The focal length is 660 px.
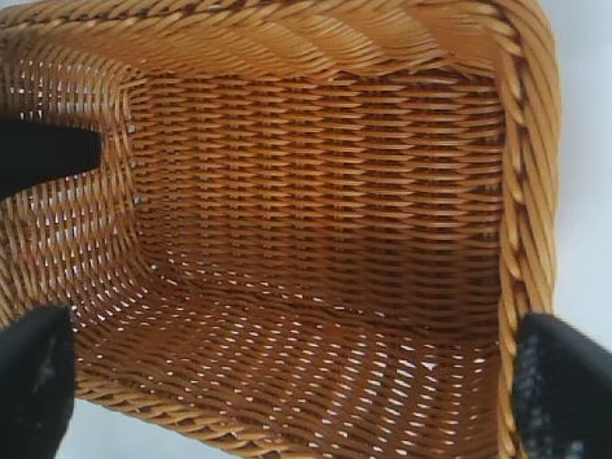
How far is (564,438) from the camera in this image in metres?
0.105

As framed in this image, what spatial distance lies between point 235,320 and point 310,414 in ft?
0.269

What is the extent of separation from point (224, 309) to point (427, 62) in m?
0.173

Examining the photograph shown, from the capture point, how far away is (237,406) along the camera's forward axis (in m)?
0.297

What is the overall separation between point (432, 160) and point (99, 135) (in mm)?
191

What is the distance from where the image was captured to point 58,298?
0.370m

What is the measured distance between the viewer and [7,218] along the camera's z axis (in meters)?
0.345

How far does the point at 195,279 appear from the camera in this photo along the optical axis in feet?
1.257

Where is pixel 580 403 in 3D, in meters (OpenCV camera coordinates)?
(0.040, 0.026, 0.100)

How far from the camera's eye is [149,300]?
1.273 feet

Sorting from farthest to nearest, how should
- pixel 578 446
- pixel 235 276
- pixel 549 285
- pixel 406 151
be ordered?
pixel 235 276
pixel 406 151
pixel 549 285
pixel 578 446

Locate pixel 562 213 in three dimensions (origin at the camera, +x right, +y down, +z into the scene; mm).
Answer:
(107, -7, 276)

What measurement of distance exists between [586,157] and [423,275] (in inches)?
3.45

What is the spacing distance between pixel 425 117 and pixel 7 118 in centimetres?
20.9

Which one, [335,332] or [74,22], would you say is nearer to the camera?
[74,22]

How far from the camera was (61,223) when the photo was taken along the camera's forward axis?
0.367 metres

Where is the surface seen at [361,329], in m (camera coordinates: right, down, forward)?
(0.027, 0.050, 0.327)

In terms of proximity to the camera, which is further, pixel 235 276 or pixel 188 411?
pixel 235 276

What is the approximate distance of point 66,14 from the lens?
11.16 inches

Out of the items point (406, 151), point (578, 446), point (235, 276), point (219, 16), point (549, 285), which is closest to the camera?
point (578, 446)

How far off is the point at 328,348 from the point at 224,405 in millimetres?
56

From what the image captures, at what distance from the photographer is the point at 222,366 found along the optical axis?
1.059 ft

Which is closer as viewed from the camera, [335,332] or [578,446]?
[578,446]
